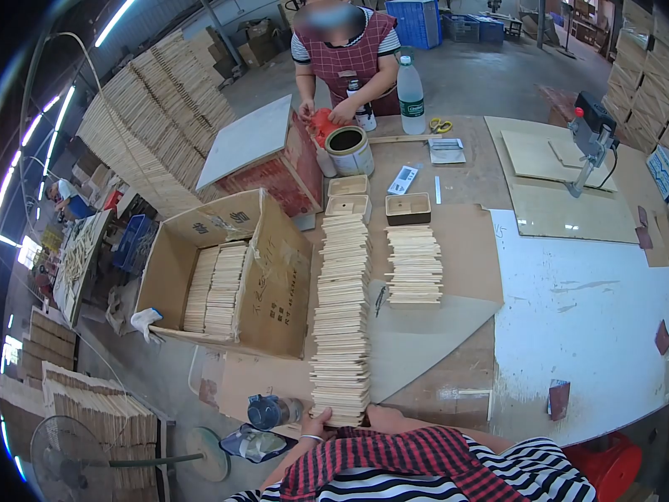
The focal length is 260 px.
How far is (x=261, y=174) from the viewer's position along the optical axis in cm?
67.3

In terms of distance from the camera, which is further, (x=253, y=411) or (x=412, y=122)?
(x=412, y=122)

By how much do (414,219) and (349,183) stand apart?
0.245 m

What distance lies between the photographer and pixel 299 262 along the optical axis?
26.99 inches

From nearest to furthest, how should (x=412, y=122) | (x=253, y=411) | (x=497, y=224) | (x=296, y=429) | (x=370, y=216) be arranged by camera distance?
(x=253, y=411) → (x=296, y=429) → (x=497, y=224) → (x=370, y=216) → (x=412, y=122)

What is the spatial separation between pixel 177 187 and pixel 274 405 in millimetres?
1489

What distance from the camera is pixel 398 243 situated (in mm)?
634

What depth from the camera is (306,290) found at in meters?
0.707

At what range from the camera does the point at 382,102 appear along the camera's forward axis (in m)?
0.992

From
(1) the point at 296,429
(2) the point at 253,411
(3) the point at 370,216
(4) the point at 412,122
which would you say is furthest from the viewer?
(4) the point at 412,122

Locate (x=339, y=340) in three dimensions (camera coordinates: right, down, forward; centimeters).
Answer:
(0.9, 20.8, 57.5)

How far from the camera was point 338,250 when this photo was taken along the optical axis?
0.687m

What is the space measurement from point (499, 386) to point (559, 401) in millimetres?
186

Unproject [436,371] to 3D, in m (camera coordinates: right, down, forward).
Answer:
(0.238, 0.284, 0.526)

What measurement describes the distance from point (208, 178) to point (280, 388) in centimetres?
61.2

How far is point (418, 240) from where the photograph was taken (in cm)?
62.2

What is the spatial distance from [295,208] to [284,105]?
0.331 m

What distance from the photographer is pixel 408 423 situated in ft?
1.307

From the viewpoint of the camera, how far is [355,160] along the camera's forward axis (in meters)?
0.745

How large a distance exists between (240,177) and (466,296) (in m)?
0.683

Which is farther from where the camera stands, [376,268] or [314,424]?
[376,268]

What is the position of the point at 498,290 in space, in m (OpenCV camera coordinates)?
(0.416, 0.097, 0.554)

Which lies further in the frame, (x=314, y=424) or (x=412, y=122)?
(x=412, y=122)
